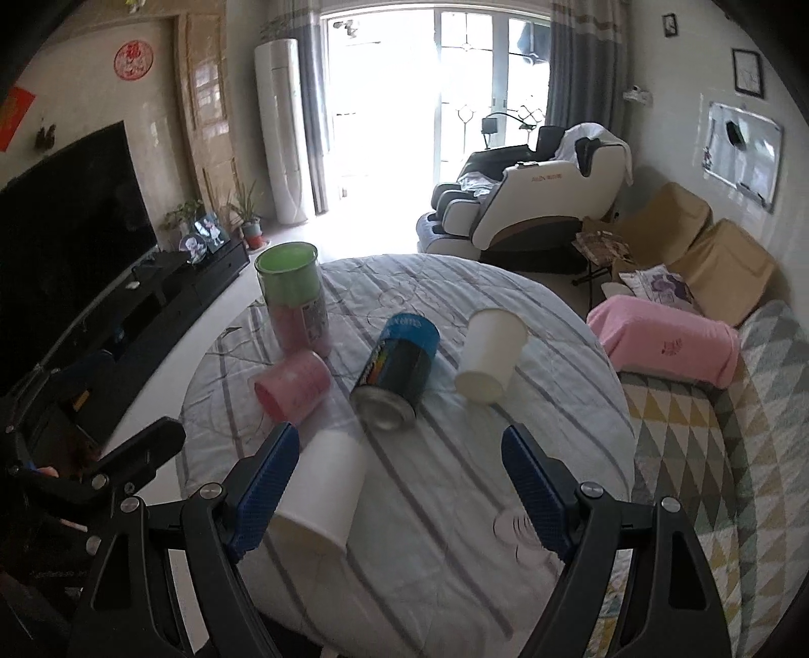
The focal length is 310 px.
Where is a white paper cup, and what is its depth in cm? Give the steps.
Position in the image: (495, 332)
Edges: (480, 403), (503, 309)
Apparent size = sqrt((503 - 480)^2 + (403 - 309)^2) = 97 px
Actual size: about 10.4 cm
Distance = focal length * actual size / apparent size = 310 * 10.4 / 97 = 33.2 cm
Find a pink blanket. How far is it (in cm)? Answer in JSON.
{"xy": [644, 336], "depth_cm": 66.1}
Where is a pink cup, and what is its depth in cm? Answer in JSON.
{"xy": [293, 387], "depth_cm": 27.3}
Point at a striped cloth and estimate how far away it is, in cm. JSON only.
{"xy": [445, 570], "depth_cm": 19.8}
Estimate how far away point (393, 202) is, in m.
2.824
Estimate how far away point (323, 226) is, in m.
2.436
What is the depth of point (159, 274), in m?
1.262
